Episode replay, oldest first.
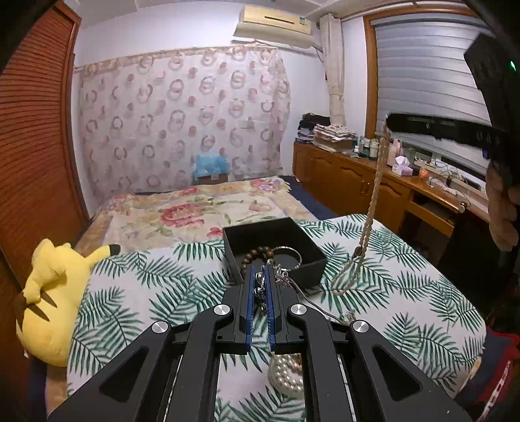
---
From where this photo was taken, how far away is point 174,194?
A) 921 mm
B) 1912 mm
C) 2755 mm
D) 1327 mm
D
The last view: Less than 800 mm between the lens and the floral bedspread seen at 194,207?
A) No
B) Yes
A
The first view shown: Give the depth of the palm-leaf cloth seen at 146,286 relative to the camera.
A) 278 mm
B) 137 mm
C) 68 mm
A
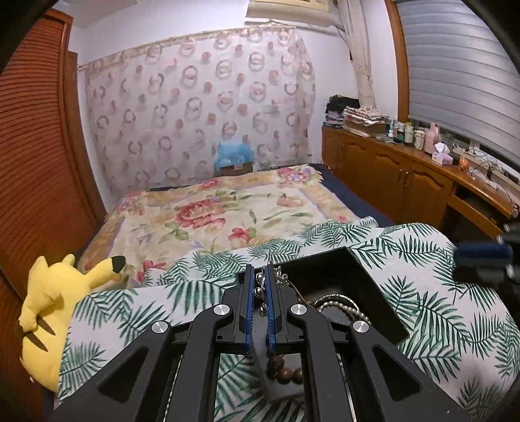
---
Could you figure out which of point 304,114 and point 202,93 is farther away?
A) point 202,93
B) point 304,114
B
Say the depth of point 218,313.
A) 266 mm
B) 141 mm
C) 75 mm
C
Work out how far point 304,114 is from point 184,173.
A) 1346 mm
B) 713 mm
A
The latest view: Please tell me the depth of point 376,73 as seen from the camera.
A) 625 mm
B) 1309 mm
B
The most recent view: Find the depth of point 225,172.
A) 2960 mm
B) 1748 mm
B
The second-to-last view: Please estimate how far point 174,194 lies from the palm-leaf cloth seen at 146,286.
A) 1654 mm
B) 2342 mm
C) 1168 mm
C
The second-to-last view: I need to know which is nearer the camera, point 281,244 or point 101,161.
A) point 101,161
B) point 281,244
B
